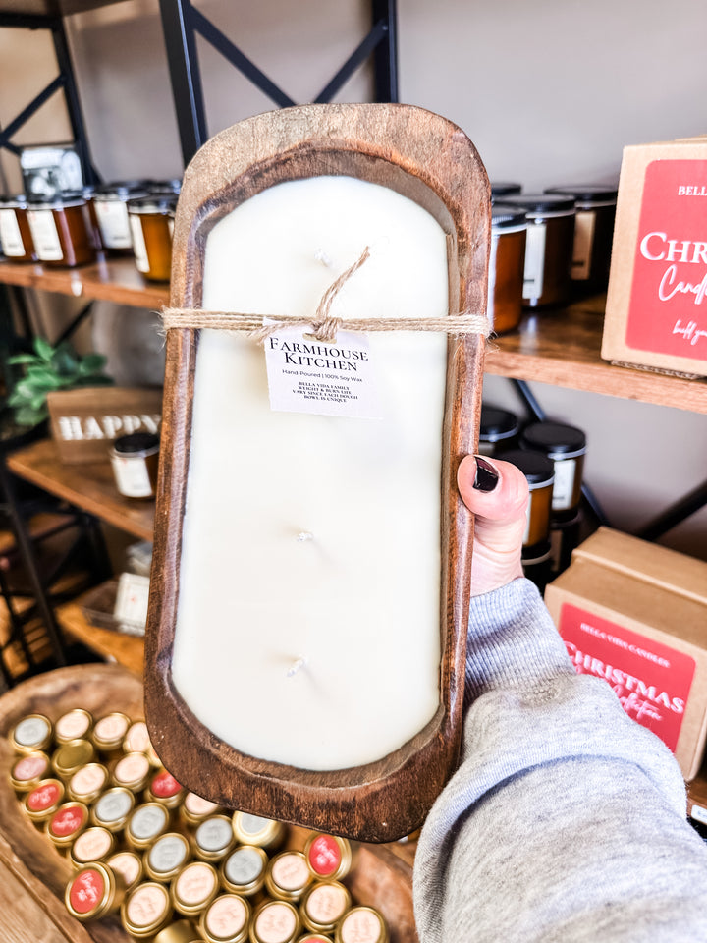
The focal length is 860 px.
how long is the glass jar candle at (506, 268)
Tell me briefly.

Estimated 88 mm.

